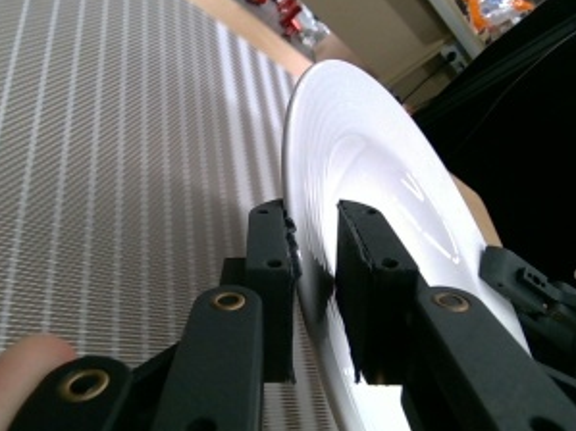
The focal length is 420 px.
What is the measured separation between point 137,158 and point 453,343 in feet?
0.590

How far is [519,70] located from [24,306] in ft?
5.455

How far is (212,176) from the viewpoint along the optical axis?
242 millimetres

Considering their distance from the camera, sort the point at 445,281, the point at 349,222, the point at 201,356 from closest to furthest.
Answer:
1. the point at 201,356
2. the point at 349,222
3. the point at 445,281

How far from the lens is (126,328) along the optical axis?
0.533 feet

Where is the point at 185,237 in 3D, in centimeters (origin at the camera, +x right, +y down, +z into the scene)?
(-5.1, 1.1, 20.6)

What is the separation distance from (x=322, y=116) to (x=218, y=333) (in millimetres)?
115

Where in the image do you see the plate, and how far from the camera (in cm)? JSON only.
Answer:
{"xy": [368, 176], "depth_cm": 20.0}

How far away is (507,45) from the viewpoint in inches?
58.68

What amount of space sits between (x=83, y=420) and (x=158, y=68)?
235 millimetres

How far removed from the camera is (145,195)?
19.9cm

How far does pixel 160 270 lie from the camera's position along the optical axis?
186 millimetres

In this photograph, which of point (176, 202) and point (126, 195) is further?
point (176, 202)

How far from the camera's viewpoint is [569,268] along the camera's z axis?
4.907 feet

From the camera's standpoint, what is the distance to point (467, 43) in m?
1.840

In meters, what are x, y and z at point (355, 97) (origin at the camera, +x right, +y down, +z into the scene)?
(0.030, -0.053, 0.187)

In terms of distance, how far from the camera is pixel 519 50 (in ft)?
4.813

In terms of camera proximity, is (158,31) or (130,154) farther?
(158,31)
